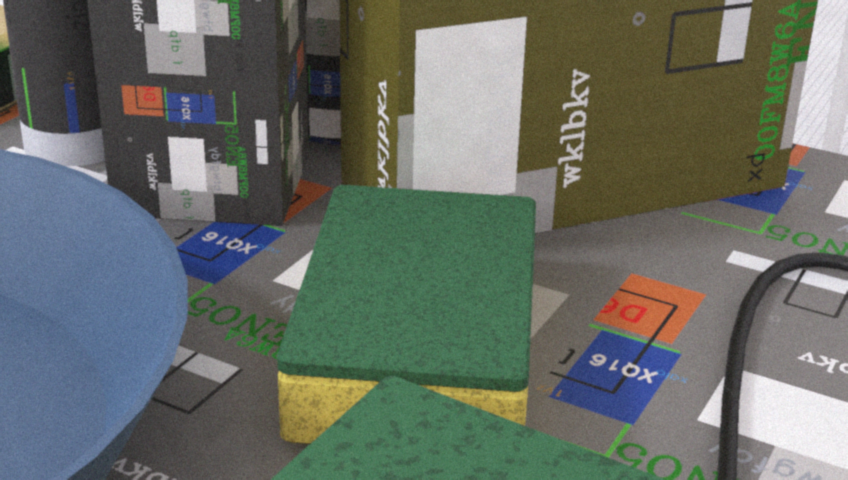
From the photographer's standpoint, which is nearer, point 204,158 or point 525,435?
point 525,435

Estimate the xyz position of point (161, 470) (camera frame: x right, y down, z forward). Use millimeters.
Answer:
(-76, 66, 372)

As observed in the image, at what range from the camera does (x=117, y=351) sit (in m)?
0.399

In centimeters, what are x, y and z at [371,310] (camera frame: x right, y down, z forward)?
(-1.6, 2.1, 39.1)

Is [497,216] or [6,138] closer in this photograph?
[497,216]

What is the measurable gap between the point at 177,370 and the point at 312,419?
61 millimetres

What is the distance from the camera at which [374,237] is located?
0.430m

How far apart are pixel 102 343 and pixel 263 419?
2.34 inches

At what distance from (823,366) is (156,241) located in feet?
0.722

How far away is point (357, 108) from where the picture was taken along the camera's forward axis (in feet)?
1.608

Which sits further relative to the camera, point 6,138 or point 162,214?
point 6,138

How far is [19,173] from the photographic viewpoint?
44.5cm

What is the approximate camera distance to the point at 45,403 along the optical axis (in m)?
0.392

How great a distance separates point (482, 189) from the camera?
1.570ft

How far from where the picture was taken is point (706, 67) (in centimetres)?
49.2

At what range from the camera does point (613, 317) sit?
1.471 feet

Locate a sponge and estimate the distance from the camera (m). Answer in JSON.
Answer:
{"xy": [411, 304], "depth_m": 0.394}

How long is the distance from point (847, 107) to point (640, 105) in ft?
5.302
